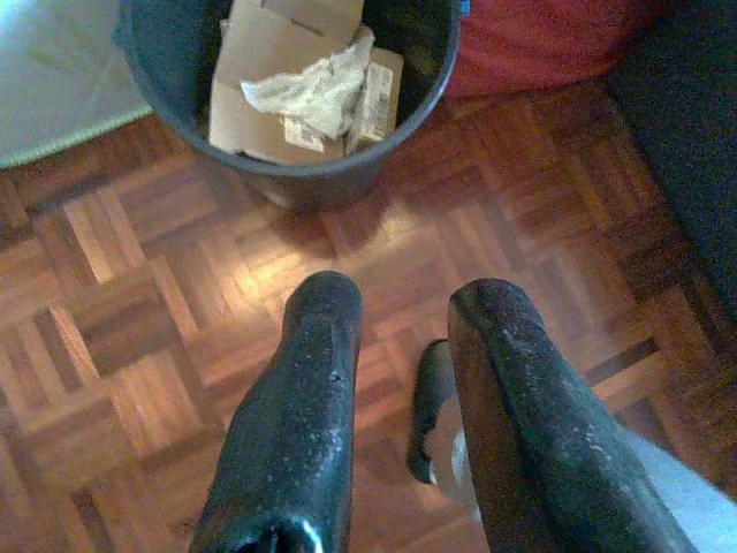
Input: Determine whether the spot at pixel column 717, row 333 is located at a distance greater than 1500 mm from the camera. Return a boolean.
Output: false
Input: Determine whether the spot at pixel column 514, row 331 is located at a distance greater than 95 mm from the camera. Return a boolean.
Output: false
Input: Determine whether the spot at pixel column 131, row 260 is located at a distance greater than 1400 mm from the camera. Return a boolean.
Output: false
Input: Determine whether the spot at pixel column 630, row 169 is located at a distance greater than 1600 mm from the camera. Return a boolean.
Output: false
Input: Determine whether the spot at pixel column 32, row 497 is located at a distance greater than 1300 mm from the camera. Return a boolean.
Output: false
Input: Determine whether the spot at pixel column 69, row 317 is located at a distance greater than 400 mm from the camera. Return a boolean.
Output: true
